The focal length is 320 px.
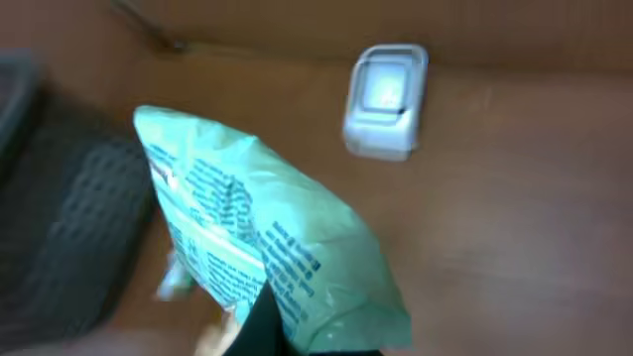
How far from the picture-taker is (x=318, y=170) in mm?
508

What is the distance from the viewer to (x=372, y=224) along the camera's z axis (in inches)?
17.60

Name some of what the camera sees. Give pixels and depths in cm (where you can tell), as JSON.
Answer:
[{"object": "packet", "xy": [257, 239]}, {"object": "scanner", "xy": [387, 99], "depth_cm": 42.0}]

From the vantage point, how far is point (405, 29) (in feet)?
1.50

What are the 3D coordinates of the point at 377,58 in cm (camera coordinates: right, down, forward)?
(8.1, -15.9, 42.5)

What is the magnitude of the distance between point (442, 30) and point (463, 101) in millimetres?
101

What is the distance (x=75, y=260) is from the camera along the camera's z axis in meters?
0.47

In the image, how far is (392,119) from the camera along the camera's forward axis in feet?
1.37

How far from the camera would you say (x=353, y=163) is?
488 mm

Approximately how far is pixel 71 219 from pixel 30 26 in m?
0.44

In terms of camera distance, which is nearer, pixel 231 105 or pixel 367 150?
pixel 367 150

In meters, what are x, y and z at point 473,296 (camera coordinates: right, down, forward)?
(0.182, 0.138, 0.373)

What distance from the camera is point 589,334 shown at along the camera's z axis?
1.063ft

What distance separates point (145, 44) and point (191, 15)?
244 mm

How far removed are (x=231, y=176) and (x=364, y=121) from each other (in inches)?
14.32

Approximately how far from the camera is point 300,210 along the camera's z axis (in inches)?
3.14

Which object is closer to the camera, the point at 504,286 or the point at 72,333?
the point at 504,286
